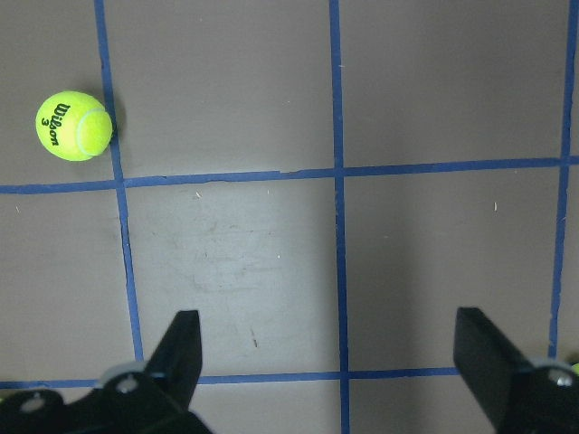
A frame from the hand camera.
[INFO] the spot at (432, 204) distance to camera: 45.6 cm
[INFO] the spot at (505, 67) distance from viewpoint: 43.0 cm
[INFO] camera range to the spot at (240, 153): 45.0 cm
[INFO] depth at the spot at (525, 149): 44.4 cm
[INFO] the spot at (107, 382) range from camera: 9.8 cm
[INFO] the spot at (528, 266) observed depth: 46.6 cm
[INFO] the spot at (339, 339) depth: 48.5 cm
